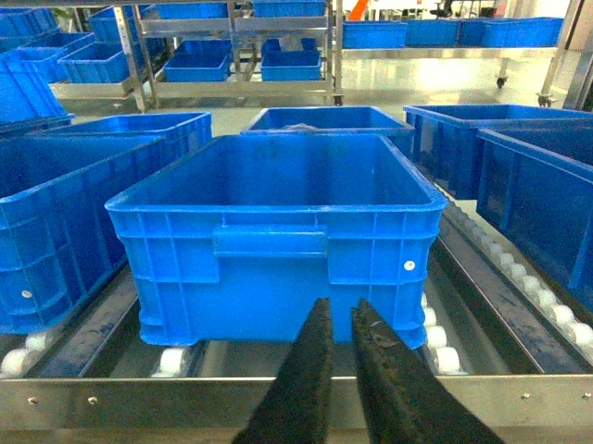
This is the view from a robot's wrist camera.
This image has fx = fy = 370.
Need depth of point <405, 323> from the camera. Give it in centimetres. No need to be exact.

38

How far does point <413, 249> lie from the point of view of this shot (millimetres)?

344

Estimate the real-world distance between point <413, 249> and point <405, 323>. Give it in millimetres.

87

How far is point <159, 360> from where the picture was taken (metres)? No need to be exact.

0.40

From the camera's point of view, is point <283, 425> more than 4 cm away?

yes

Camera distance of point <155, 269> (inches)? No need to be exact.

14

